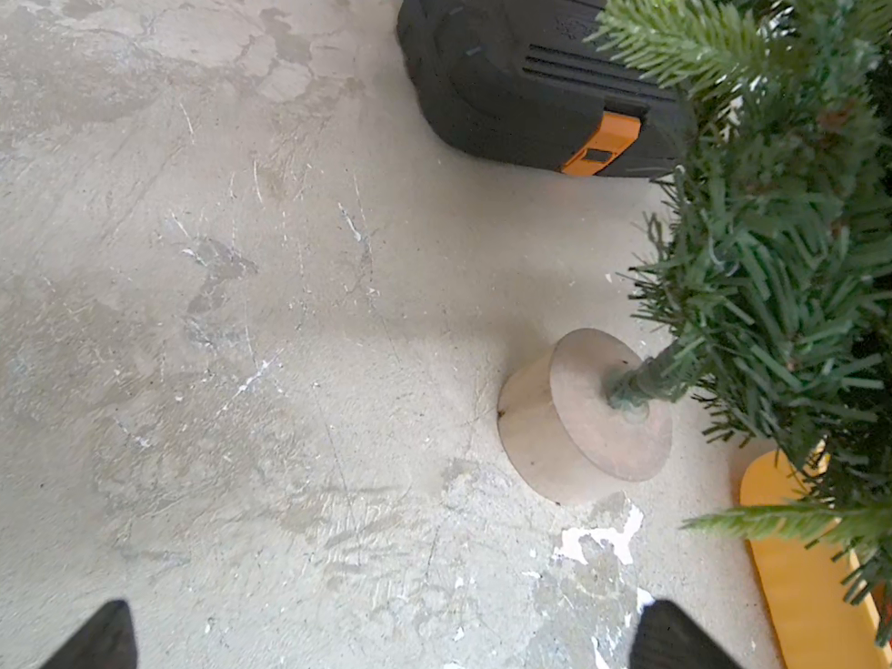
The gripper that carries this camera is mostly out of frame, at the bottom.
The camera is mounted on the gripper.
Moving straight along its axis, the tool tip reaches the level of the orange latch @ (x=621, y=129) after 0.37 meters.
Laterally, the orange latch @ (x=621, y=129) lies away from the gripper tips by 0.16 meters right.
